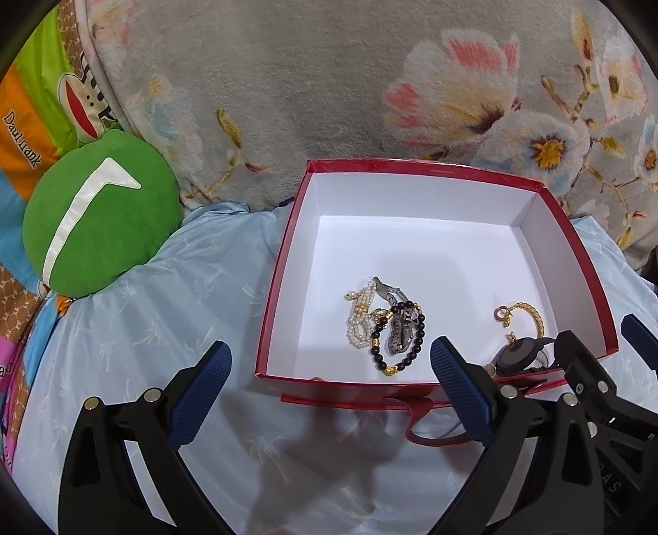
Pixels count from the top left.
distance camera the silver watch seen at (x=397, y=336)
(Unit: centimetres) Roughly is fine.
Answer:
The depth is 23 cm.
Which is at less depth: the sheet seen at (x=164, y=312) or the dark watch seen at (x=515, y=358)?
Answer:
Going with the dark watch.
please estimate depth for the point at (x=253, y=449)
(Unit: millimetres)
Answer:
Depth: 173 mm.
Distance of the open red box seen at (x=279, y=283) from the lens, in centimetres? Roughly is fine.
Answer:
Roughly 19 cm.
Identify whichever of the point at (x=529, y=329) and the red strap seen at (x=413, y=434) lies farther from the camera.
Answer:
The point at (x=529, y=329) is deeper.
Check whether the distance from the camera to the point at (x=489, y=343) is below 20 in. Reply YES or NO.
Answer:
YES
